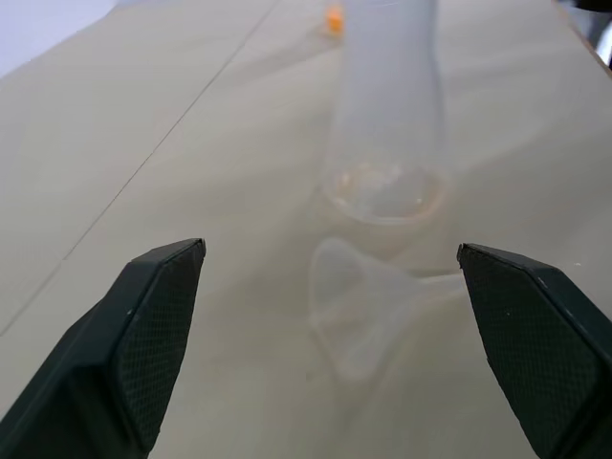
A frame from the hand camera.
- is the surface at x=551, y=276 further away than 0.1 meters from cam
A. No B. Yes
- A
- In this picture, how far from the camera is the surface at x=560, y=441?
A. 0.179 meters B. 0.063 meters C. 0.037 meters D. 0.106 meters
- B
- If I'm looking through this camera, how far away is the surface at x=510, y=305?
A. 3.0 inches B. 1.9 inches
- A
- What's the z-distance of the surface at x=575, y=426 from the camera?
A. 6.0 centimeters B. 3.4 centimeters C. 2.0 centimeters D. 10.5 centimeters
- A
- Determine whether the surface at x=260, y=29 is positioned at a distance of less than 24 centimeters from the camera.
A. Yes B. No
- B
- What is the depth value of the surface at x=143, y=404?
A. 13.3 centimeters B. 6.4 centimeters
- B
